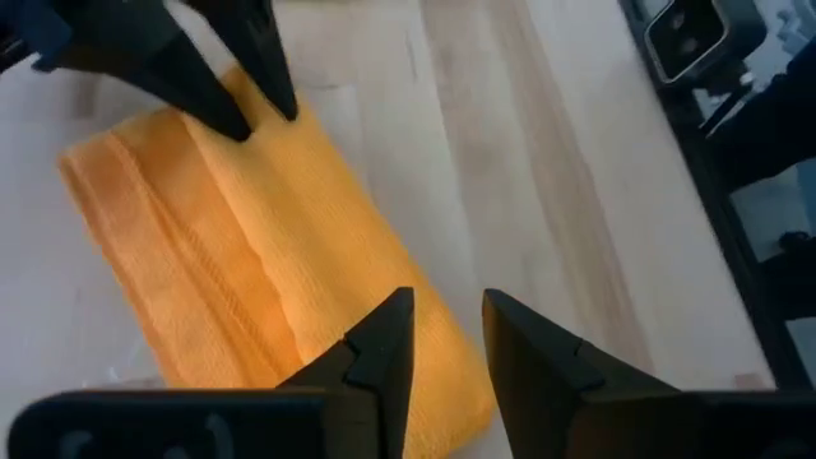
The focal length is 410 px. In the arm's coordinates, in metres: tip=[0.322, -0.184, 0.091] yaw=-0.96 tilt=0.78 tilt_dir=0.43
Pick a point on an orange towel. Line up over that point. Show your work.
Orange towel: pixel (255, 281)
Spot straight below the gripper: (402, 350)
Error right in the image ≈ -0.066 m
Error up in the image ≈ 0.028 m
Image right, in the arm's axes = (cos(yaw), sin(yaw)) = (cos(-0.96), sin(-0.96)) = (0.574, -0.819)
Image up, in the arm's axes = (-sin(yaw), cos(yaw)) = (0.819, 0.574)
Move = error right × image right + error up × image up = -0.066 × (0.574, -0.819) + 0.028 × (0.819, 0.574) = (-0.015, 0.070) m
New position = tip + move = (0.322, -0.184) + (-0.015, 0.070) = (0.307, -0.114) m
Distance to move = √((-0.015)² + 0.070²) = 0.072 m
Lined up before the move (within 0.02 m)? 0.072 ≥ 0.02, so no
